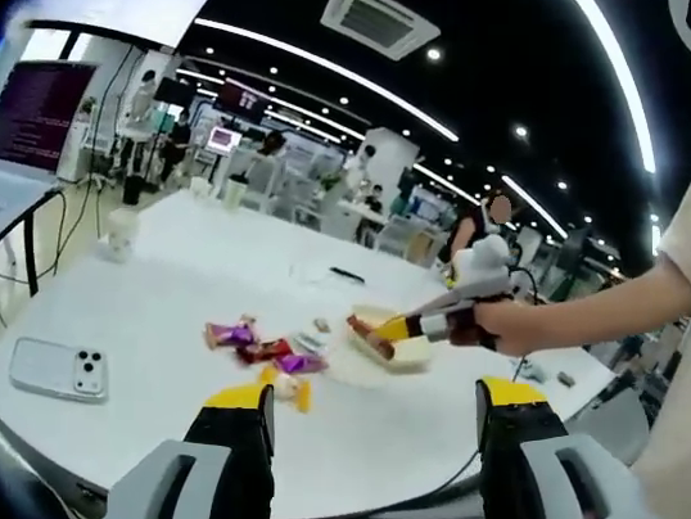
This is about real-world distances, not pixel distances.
Q1. Based on this photo, what's the distance between the point at (x=479, y=317) and the point at (x=529, y=404)?
A1. 0.8 ft

Q2. Based on this photo, what's the distance between the point at (x=312, y=427) and the point at (x=308, y=159)?
A2. 18.4 ft

Q3. Based on this photo, what's the distance between the point at (x=561, y=202) and the point at (x=403, y=194)?
A3. 10.6 ft

Q4. Which would the camera see as farther away: the point at (x=561, y=202) or the point at (x=529, y=404)?
A4. the point at (x=561, y=202)

Q5. please estimate depth for the point at (x=403, y=194)
A5. 15.1 ft

Q6. Which one is less deep in the scene, the point at (x=308, y=159) or the point at (x=479, y=317)?
A6. the point at (x=479, y=317)

Q7. Depth reading at the point at (x=203, y=123)?
A7. 15.6 ft

